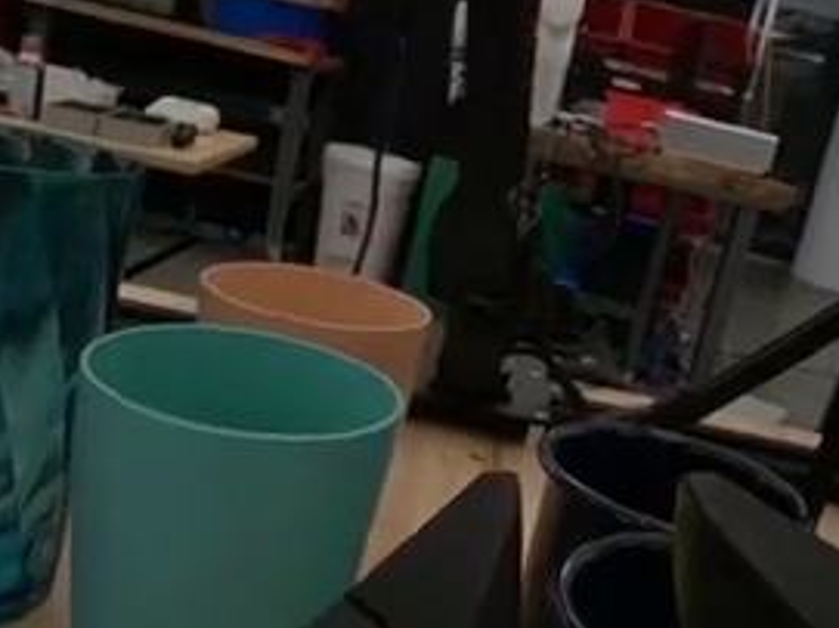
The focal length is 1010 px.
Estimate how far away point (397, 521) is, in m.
0.58
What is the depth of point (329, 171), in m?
3.52
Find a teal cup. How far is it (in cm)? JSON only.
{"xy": [178, 484], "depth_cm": 21.7}
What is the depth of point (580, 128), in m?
2.56
